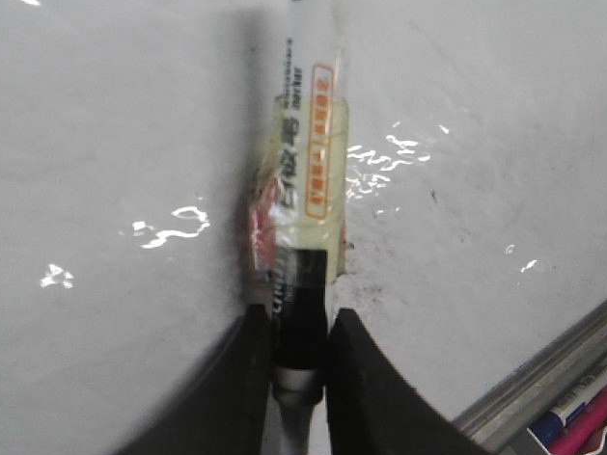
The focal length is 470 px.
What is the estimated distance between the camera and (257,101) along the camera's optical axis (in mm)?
130

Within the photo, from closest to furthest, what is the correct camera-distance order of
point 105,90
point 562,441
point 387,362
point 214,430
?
point 214,430, point 387,362, point 105,90, point 562,441

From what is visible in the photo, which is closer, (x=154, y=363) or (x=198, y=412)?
(x=198, y=412)

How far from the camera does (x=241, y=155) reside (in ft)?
0.419

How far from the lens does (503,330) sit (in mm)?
189

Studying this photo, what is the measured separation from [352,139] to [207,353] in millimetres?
76

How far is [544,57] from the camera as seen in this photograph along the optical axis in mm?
203

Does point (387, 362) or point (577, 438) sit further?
point (577, 438)

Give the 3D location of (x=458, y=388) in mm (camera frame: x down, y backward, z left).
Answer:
(58, -176, -56)

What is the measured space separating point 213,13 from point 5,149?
0.060 meters

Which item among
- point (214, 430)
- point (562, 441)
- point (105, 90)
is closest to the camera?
point (214, 430)

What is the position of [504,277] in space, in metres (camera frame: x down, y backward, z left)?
(0.019, -0.189, -0.079)

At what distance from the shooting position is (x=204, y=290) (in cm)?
12.4

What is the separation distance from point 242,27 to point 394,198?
2.81 inches

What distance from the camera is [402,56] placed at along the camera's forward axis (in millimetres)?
159

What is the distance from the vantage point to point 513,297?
192 millimetres

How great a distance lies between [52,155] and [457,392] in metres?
0.152

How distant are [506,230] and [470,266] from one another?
2.5 centimetres

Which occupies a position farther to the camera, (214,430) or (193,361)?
(193,361)

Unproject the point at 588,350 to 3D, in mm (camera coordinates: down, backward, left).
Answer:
(54, -214, -125)

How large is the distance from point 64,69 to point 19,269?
44mm

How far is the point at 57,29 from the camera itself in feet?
0.340

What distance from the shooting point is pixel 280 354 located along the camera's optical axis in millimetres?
101
